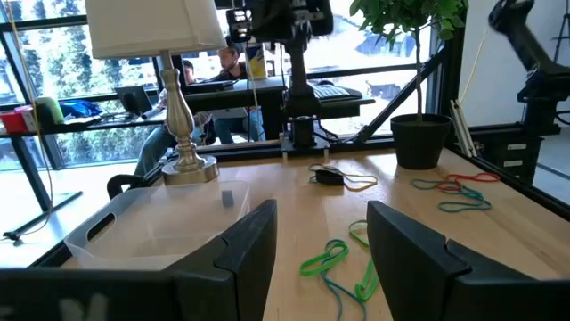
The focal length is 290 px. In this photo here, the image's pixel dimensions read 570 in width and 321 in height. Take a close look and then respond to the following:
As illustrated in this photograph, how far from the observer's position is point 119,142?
375.8 cm

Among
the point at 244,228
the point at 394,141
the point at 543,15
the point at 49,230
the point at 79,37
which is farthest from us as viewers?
the point at 79,37

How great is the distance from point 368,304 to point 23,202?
4007 mm

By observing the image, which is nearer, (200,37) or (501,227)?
(501,227)

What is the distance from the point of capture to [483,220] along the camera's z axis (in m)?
0.41

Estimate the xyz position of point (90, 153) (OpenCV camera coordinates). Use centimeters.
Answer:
(-260.8, -13.3, 378.1)

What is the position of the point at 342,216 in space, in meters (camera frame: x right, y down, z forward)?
(0.087, 0.083, 0.460)

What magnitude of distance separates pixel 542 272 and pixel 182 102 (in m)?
0.64

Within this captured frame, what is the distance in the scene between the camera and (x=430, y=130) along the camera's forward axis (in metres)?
0.55

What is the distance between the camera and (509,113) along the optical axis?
754mm

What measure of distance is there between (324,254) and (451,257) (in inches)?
12.73

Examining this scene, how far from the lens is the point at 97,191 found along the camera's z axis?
3.32 meters

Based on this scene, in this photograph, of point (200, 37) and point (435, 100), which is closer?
point (200, 37)

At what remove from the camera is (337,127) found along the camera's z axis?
86.2 centimetres

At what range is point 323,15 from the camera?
468mm

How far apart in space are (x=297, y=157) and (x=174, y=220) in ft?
1.26

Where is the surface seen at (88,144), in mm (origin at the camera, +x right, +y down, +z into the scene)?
(-2605, -248, 3742)

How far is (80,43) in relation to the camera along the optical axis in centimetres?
299.2

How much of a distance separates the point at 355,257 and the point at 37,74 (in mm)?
3974

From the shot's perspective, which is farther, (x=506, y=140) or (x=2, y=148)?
(x=2, y=148)

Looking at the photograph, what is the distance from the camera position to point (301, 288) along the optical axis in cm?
32.3

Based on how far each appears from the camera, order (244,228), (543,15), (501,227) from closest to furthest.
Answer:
(244,228)
(501,227)
(543,15)

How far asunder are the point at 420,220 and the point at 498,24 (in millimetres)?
543
